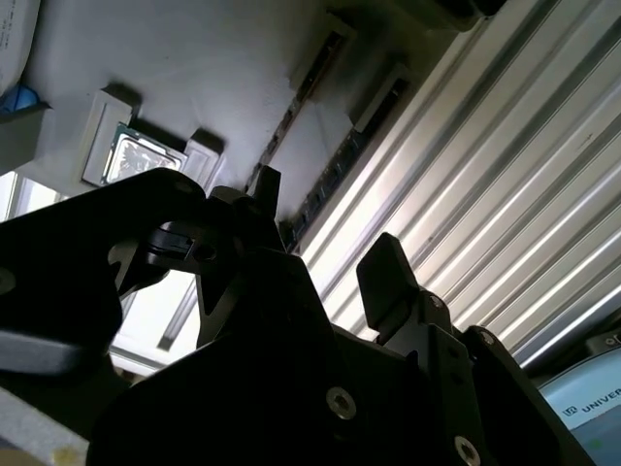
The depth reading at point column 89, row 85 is 191 millimeters.
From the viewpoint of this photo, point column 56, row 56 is 184 millimeters away.
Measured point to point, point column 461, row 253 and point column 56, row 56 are 254 millimeters apart.
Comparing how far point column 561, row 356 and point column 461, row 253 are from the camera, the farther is point column 561, row 356.
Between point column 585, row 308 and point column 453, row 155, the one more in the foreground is point column 453, row 155.
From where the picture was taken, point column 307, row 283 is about 92 millimeters away.
